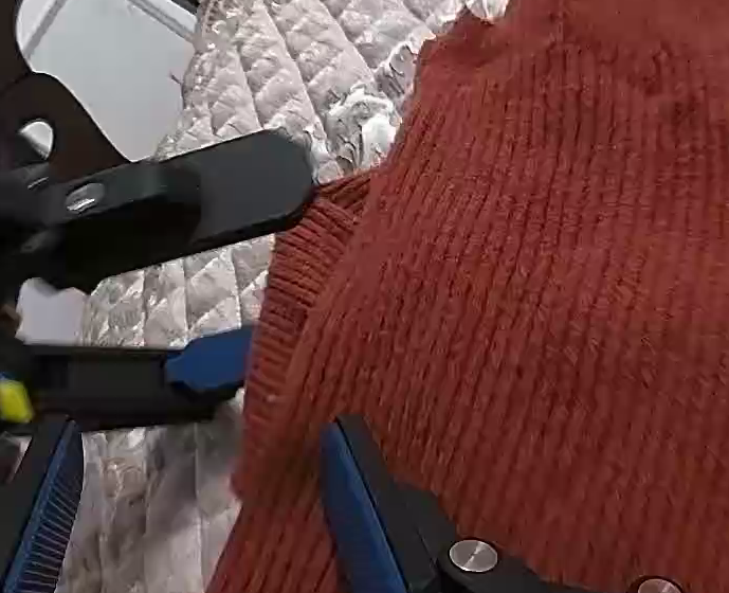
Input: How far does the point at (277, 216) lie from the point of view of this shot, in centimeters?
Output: 10.7 cm
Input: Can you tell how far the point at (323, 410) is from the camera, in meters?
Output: 0.137 m
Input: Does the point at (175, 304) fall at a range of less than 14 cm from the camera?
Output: no
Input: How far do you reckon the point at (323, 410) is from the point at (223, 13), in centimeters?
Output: 33.3 cm
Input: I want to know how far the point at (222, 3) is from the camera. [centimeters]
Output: 39.0 cm
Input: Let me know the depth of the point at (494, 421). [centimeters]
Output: 12.1 cm
